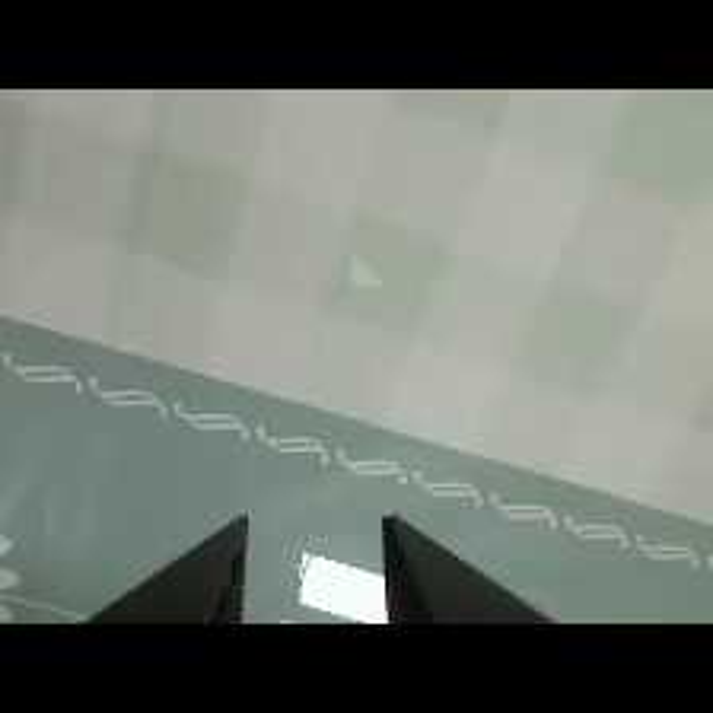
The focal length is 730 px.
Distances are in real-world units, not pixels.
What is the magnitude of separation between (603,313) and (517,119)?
0.085 m

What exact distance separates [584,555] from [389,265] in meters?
0.168

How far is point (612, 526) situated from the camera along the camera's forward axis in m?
0.335

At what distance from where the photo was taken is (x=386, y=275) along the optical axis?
0.288 metres

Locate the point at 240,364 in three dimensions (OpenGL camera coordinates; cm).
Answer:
(-2.9, 1.3, -30.2)

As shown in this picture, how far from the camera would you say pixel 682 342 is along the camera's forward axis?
0.303 m

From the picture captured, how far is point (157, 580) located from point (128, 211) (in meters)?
0.172

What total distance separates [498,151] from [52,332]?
0.617ft

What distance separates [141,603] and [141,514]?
19.8 centimetres

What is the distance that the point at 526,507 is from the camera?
1.088ft

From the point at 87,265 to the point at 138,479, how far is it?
0.097m

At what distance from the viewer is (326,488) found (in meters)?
0.326

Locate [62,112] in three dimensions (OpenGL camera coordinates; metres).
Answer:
(-0.090, 0.103, -0.265)

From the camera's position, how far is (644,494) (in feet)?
1.080

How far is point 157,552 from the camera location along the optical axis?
33.9 cm

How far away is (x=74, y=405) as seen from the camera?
30.9 cm

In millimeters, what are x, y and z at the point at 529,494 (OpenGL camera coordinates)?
(99, -45, -329)

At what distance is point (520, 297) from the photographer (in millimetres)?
292
